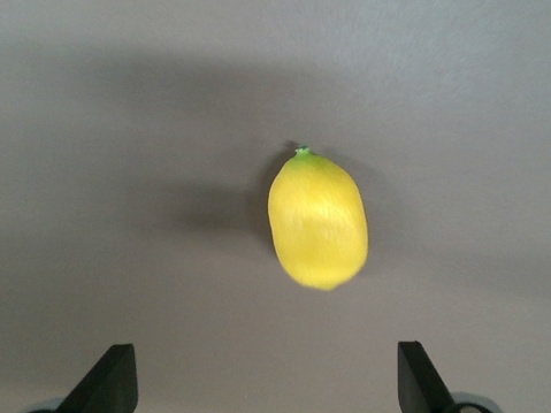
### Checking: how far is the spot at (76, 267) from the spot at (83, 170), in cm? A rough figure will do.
8 cm

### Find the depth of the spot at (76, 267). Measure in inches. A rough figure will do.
14 in

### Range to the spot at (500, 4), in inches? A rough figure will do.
10 in

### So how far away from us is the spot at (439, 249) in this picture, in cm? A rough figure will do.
32 cm

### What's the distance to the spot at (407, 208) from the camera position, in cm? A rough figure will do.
31 cm

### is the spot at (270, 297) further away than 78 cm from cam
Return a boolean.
false

